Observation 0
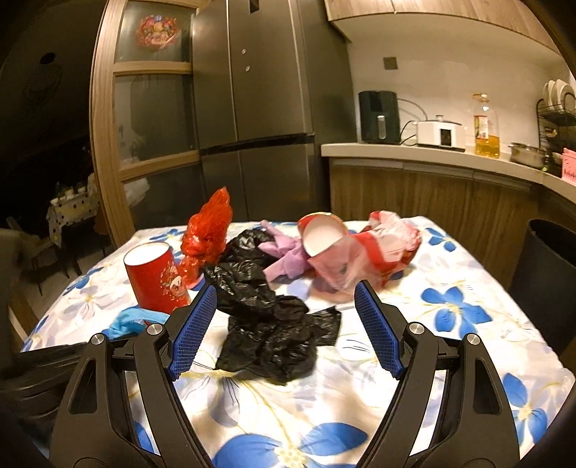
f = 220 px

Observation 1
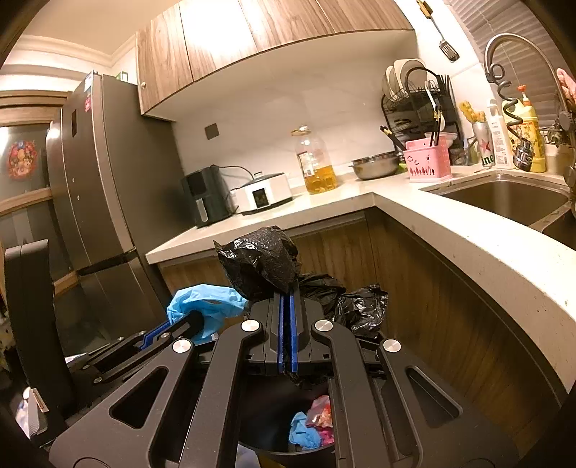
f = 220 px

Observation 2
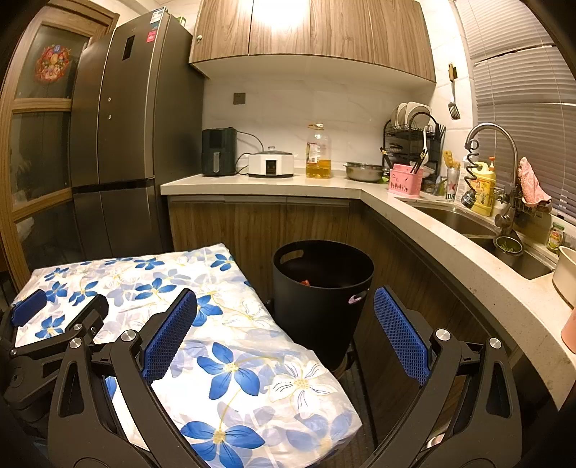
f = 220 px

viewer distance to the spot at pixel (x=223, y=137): 1.219m
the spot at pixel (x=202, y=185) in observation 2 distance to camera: 0.967m
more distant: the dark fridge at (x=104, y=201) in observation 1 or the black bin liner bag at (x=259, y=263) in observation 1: the dark fridge
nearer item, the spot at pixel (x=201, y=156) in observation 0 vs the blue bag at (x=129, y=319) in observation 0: the blue bag at (x=129, y=319) in observation 0
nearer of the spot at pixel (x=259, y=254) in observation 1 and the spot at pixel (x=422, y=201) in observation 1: the spot at pixel (x=259, y=254) in observation 1
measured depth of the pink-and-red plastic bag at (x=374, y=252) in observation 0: 0.206m
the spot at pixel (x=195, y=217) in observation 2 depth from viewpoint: 1.036m
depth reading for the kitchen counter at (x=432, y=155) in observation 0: 0.631m
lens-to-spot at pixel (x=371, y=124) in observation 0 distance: 0.966m
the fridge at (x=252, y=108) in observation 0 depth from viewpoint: 0.844m
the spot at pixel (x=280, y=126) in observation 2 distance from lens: 1.386m
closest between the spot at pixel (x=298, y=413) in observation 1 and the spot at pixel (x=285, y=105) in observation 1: the spot at pixel (x=298, y=413) in observation 1
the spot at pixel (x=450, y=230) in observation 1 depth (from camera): 0.229m
